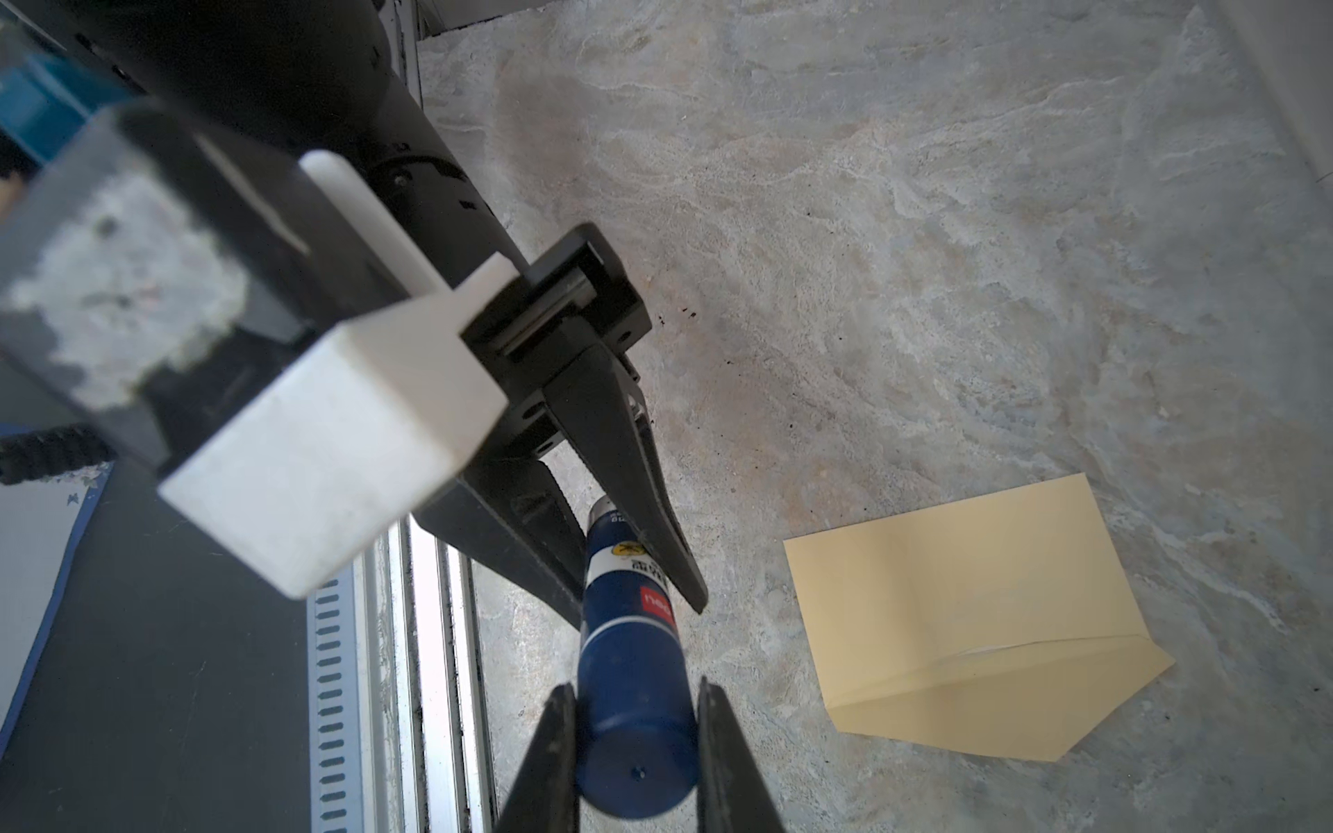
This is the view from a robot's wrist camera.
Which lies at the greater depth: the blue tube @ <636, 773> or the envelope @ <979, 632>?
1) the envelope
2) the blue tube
1
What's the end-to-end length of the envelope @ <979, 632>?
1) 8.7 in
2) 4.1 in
1
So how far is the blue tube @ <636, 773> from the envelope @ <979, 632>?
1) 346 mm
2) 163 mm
1
